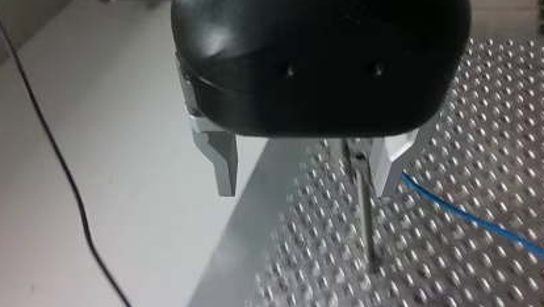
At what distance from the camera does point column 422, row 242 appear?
Around 31.6 cm.
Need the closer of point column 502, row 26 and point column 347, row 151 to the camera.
Point column 347, row 151.
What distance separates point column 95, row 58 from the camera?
Around 198.9 cm.
